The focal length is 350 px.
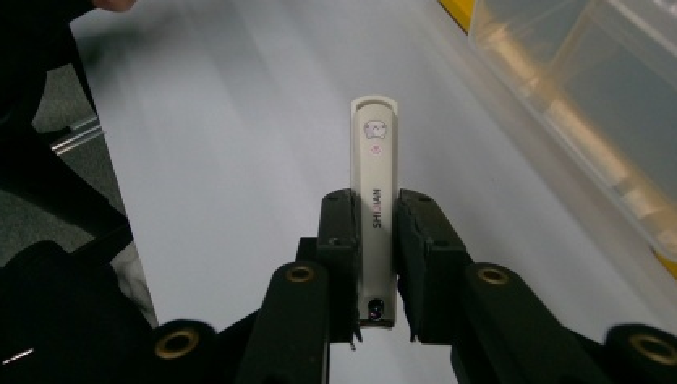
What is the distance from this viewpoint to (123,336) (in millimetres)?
293

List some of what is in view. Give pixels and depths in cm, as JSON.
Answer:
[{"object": "slim white stick", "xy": [374, 159], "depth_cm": 9.2}]

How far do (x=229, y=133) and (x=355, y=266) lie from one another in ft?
0.82

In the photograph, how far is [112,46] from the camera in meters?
0.35

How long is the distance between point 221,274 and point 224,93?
0.522ft

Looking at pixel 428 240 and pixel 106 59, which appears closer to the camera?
pixel 428 240

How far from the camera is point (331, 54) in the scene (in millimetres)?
310

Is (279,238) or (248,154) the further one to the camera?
(248,154)

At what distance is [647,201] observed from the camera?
21.0 cm

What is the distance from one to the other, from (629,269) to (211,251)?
0.28 m

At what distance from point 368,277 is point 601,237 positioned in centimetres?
21.2

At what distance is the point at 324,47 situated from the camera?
0.31 m

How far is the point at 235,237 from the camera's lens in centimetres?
26.4

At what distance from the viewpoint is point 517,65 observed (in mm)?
254

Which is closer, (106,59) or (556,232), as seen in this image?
(556,232)

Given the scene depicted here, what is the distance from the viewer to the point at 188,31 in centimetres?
34.4

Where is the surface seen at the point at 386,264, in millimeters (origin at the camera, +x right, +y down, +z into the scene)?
(13, 19, 93)

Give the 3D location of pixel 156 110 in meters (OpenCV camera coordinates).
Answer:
(-0.165, -0.073, 0.316)
